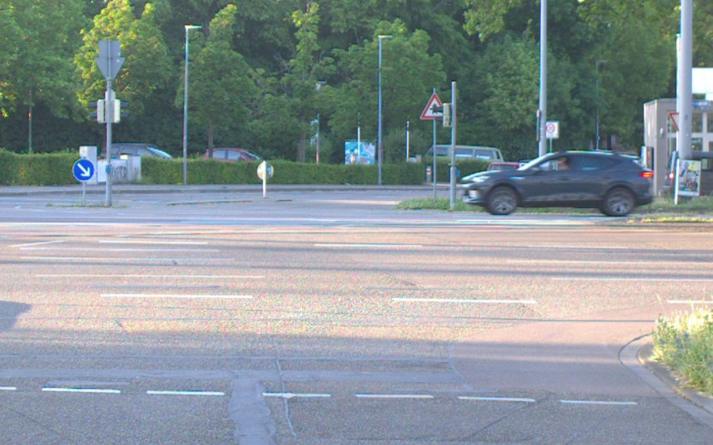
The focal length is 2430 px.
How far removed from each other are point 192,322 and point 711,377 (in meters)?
6.13

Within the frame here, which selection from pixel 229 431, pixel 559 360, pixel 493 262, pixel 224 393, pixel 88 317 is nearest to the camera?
pixel 229 431

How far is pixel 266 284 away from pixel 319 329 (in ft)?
17.1

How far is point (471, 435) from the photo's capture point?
14195 mm

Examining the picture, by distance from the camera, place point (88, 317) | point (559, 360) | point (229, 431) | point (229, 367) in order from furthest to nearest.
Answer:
point (88, 317)
point (559, 360)
point (229, 367)
point (229, 431)

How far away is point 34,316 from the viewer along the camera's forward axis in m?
22.2

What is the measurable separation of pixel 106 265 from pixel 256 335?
9.17 m

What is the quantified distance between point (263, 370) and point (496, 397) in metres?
1.98

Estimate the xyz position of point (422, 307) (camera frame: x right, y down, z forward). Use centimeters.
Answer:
(67, 85, 2442)

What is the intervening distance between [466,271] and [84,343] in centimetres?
1076

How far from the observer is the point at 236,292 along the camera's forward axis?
25644 millimetres

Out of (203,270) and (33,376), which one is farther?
(203,270)

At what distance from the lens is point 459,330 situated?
21931mm

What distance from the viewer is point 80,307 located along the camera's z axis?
76.2ft

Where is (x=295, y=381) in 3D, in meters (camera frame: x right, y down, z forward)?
(-0.42, 1.08, 16.71)

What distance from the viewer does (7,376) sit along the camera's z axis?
54.4 feet

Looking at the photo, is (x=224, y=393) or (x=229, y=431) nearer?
(x=229, y=431)

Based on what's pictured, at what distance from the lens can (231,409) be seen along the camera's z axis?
15177mm

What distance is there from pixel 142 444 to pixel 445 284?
14.4 meters

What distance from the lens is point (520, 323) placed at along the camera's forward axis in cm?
2297

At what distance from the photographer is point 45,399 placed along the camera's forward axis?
50.2 feet

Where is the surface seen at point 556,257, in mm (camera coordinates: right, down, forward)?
(2640, 465, 32262)

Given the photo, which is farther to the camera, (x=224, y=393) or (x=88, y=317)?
(x=88, y=317)
